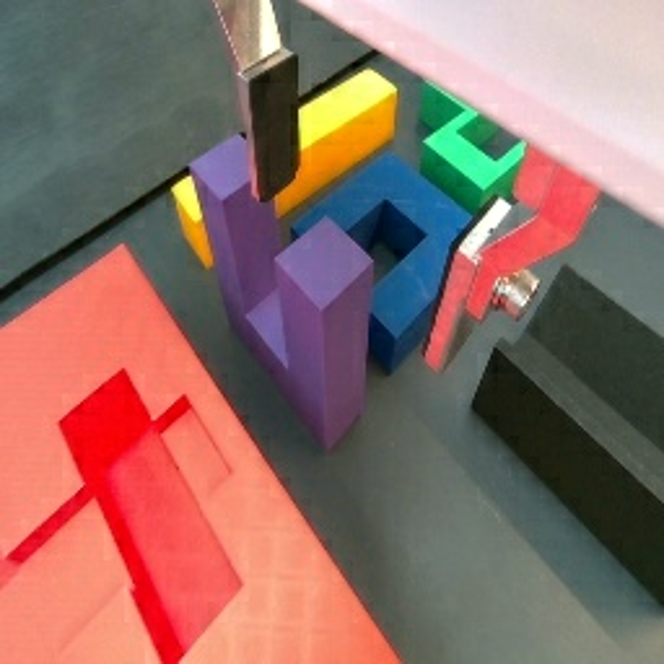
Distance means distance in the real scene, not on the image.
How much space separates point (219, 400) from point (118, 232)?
0.200 metres

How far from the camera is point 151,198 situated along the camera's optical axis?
0.348 meters

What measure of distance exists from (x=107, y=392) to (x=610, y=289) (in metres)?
0.332

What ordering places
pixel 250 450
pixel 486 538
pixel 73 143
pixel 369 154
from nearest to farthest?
pixel 250 450, pixel 486 538, pixel 73 143, pixel 369 154

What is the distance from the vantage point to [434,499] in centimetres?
22.4

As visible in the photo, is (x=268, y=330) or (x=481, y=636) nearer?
(x=481, y=636)

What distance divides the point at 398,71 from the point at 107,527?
420 millimetres

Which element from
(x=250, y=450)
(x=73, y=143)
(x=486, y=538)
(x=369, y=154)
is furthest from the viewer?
(x=369, y=154)

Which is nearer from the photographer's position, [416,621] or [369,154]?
[416,621]

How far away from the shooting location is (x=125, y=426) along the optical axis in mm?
223

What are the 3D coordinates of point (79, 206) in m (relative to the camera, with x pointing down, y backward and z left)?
(-0.075, -0.314, 0.191)

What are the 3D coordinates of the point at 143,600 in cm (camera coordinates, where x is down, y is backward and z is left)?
(8.4, -17.0, 7.6)

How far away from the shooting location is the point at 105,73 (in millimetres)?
318

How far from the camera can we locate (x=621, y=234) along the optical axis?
0.317 meters

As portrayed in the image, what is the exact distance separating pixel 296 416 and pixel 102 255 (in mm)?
191

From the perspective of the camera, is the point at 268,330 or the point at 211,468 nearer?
the point at 211,468

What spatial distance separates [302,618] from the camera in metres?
0.151

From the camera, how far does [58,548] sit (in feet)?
0.565

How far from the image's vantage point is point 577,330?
0.249m

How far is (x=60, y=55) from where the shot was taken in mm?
303

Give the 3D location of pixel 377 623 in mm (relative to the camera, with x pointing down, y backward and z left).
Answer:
(106, -197, -26)

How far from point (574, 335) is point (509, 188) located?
0.394ft

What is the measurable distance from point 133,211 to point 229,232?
18.3 cm
